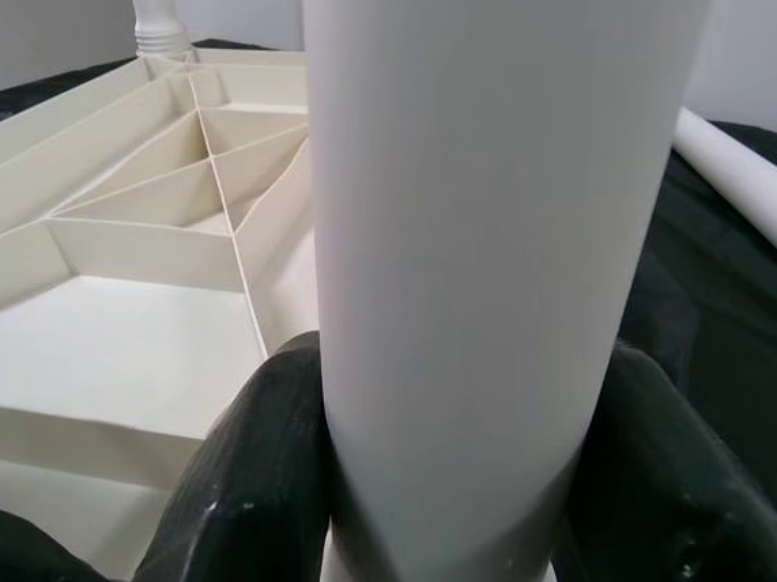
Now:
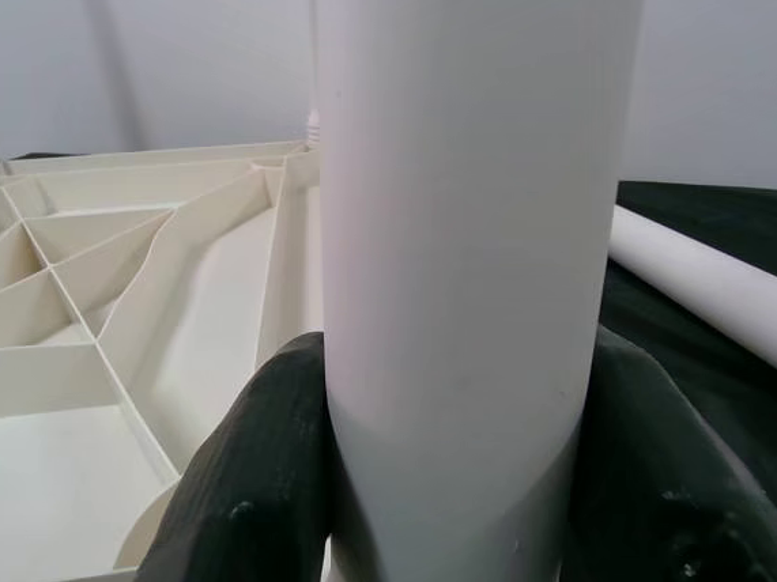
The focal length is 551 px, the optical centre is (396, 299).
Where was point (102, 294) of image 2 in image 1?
[250, 190]
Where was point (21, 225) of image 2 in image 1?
[196, 113]
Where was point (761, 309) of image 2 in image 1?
out of view
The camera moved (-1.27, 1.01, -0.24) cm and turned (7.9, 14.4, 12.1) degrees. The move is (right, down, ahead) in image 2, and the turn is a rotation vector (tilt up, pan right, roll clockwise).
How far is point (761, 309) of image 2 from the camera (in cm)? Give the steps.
Match in image 1: out of view, so can't triangulate
Estimated depth ≈ 35.7 cm
